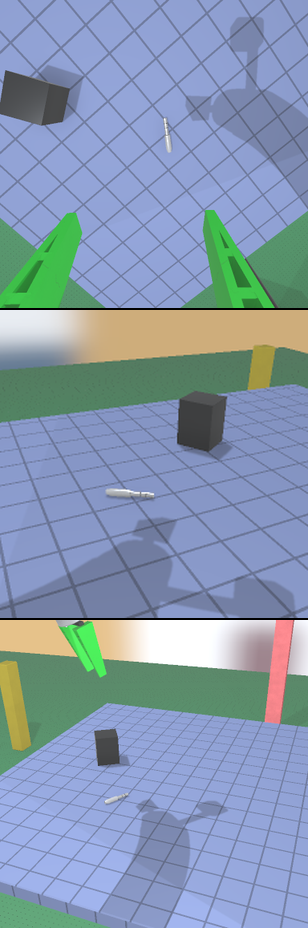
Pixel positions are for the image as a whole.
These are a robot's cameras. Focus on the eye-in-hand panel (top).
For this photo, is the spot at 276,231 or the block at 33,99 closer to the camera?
The block at 33,99 is nearer the lens.

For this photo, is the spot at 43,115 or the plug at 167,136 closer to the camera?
The spot at 43,115 is nearer the lens.

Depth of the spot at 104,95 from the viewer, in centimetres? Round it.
Somewhere near 37 cm.

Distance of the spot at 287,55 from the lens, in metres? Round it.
Depth: 0.36 m.

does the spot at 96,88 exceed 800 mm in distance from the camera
no

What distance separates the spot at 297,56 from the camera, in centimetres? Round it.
About 36 cm.

